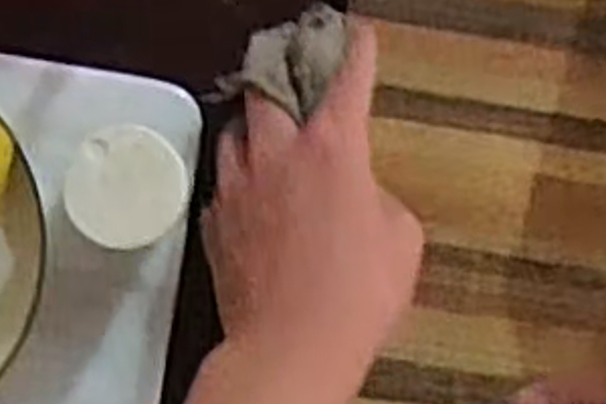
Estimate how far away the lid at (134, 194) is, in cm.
47.9
